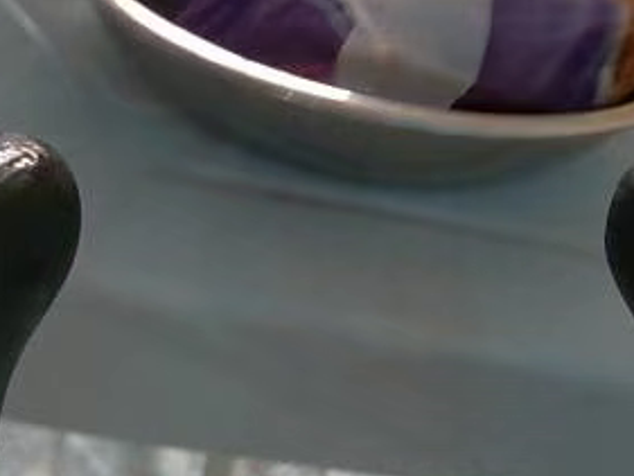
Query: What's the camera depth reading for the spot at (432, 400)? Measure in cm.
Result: Looks like 16.6 cm.
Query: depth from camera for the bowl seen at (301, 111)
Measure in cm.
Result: The camera is 16.9 cm from the bowl seen at (301, 111).
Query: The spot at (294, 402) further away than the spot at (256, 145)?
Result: No
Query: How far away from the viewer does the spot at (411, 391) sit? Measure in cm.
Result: 16.5 cm or so.
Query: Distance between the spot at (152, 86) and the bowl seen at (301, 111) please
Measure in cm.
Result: About 4.4 cm apart.
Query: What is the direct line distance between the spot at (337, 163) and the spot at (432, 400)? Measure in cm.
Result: 5.0 cm or so.
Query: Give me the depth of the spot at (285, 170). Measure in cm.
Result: Around 18.7 cm.
